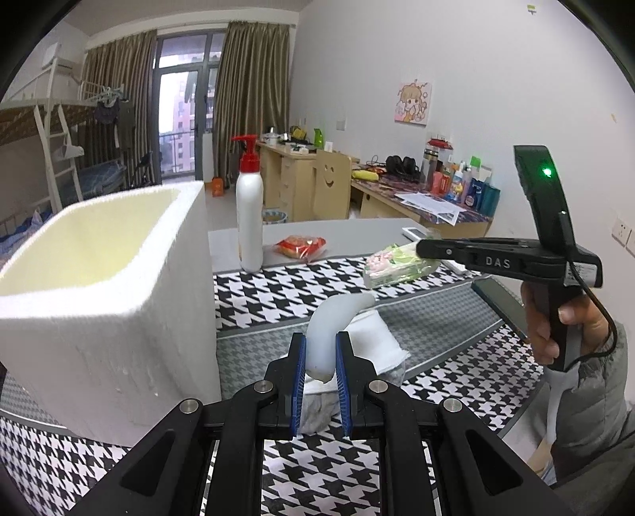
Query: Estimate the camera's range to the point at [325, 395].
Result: About 19.8 cm
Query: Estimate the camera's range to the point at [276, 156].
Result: About 226.1 cm
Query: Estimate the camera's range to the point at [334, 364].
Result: About 11.7 cm
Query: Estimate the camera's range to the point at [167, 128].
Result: About 262.6 cm
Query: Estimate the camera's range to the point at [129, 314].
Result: About 6.2 cm
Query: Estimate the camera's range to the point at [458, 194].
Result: About 100.3 cm
